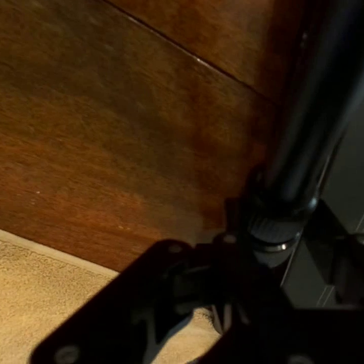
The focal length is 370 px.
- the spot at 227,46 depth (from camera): 21.6 cm
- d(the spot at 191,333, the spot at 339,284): 34.8 cm
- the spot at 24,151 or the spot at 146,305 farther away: The spot at 24,151
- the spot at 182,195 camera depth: 29.3 cm
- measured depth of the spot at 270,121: 25.6 cm
